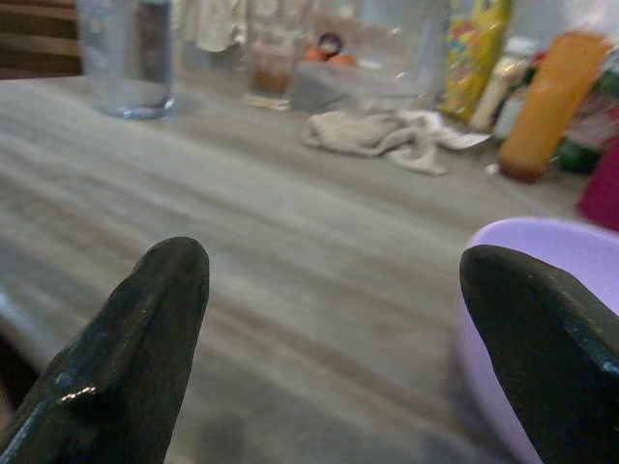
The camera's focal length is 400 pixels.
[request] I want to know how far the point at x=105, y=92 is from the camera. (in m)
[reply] ~0.367 m
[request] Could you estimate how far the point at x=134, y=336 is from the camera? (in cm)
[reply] ~6.0 cm
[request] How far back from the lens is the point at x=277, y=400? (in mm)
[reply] ~151 mm
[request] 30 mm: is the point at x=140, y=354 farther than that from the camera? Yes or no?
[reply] Yes
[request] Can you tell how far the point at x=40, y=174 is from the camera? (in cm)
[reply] ~24.6 cm
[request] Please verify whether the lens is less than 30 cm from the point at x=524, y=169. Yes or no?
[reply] No
